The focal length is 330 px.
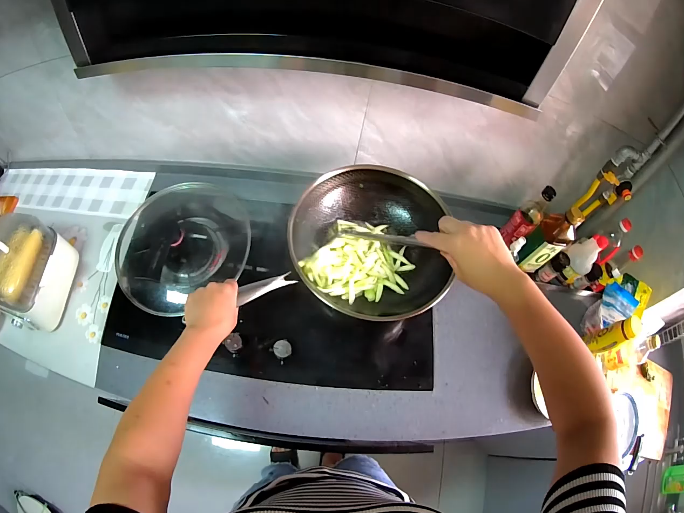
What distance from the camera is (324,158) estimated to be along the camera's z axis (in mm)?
796

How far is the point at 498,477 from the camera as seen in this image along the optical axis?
118.1 cm

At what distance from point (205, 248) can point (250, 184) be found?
212 mm

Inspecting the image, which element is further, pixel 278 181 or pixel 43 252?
pixel 278 181

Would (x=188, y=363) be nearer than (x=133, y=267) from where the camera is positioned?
Yes

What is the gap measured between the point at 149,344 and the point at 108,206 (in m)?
0.429

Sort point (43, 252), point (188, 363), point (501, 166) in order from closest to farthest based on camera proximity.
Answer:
point (188, 363) < point (43, 252) < point (501, 166)

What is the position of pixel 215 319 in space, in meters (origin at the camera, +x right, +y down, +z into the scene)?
(-0.180, 0.091, 0.447)

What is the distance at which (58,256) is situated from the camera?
22.43 inches

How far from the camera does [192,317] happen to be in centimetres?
44.0

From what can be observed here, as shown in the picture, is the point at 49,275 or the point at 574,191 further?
the point at 574,191

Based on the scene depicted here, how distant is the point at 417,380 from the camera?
658mm

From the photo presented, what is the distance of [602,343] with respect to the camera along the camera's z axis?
61.7cm

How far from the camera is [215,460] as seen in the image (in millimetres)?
1200

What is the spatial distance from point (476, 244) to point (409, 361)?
1.221ft

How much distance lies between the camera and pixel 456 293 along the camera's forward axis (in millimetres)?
756

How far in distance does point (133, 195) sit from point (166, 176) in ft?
0.360

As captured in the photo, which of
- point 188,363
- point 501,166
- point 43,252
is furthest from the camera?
point 501,166

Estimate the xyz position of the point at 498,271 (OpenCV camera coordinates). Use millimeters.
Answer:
(186, 19, 365)

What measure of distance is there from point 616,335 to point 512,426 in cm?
33.1

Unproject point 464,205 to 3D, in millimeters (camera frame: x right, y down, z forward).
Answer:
(326, -134, 837)

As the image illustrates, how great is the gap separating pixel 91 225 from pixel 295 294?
59.7cm

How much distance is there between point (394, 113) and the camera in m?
0.648
